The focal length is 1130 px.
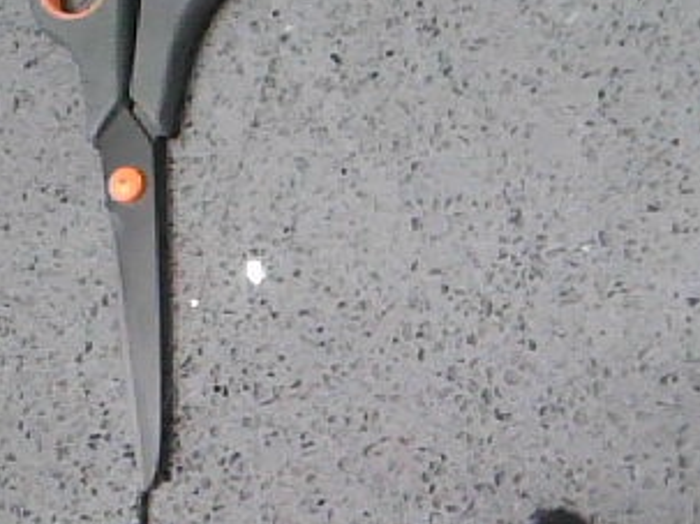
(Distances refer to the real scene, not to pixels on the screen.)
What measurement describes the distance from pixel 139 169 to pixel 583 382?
12.9 centimetres

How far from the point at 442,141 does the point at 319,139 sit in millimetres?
33

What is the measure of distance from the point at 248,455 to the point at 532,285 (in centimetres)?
7.9

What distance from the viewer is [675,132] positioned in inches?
10.64

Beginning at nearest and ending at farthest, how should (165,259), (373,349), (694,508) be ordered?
1. (694,508)
2. (373,349)
3. (165,259)

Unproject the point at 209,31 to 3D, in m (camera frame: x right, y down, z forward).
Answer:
(-0.040, -0.065, 0.321)

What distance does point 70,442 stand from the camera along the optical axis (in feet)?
0.937

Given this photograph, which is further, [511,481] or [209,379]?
[209,379]

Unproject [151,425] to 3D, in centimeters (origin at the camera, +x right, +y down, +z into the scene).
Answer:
(-4.9, 4.0, 27.7)

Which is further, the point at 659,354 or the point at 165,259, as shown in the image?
the point at 165,259

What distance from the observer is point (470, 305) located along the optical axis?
10.60 inches

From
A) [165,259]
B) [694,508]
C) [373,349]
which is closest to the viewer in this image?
[694,508]

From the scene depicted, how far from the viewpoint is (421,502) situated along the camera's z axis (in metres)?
0.255

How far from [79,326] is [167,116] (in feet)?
0.202

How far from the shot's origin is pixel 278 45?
0.313 metres

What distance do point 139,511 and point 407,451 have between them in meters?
0.068

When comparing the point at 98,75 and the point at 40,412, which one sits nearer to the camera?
the point at 40,412

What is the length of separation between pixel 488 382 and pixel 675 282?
0.048 metres

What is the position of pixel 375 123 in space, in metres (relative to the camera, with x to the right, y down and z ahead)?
(0.007, -0.036, 0.295)

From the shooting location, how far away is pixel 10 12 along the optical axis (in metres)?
0.344

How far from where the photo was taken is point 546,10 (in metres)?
0.292

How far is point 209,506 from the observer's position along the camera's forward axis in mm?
269

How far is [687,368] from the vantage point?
0.818 feet
